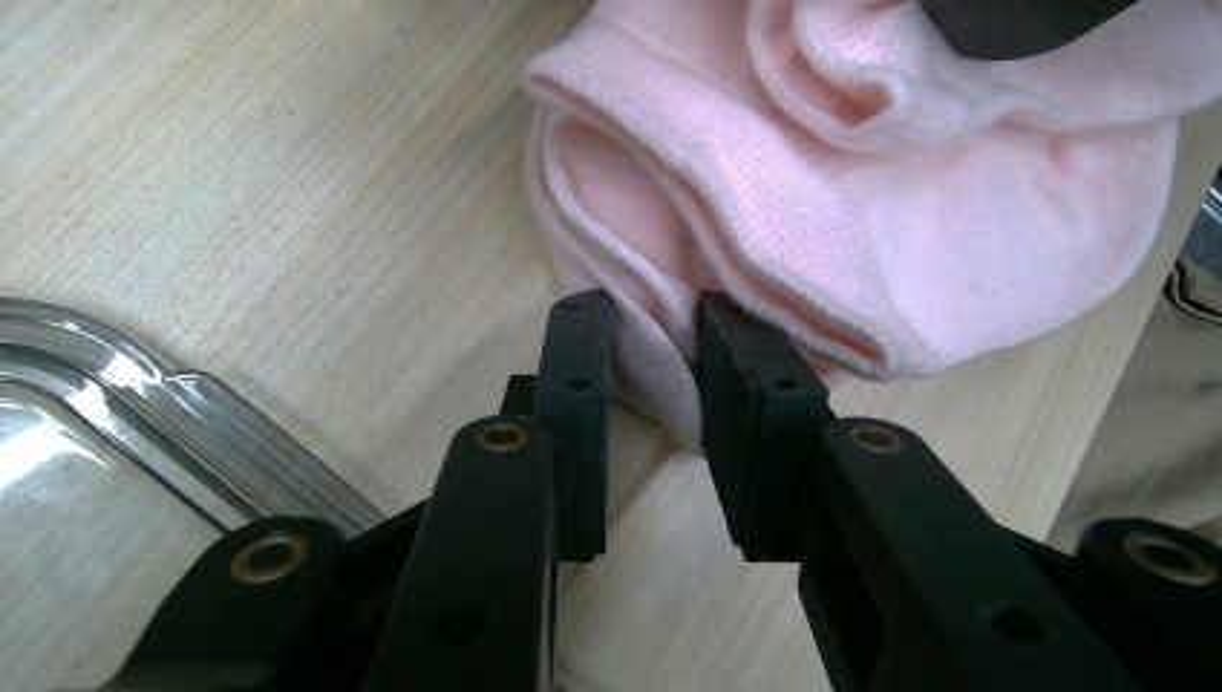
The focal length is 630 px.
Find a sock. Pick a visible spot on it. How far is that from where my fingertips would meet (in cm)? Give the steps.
Where the fingertips would meet: pixel (666, 357), depth ≈ 11.2 cm
Sock: pixel (935, 217), depth ≈ 8.6 cm
Forward = object depth - fingertip depth = 8.6 - 11.2 = -2.6 cm
Right of the fingertips ≈ 3.5 cm
Down from the fingertips ≈ -2.0 cm
Total distance = √(forward² + right² + down²) = √((-2.6)² + 3.5² + (-2.0)²) = 4.8 cm
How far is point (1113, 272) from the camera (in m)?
0.09
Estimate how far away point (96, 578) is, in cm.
9.3
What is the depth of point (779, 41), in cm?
8.1
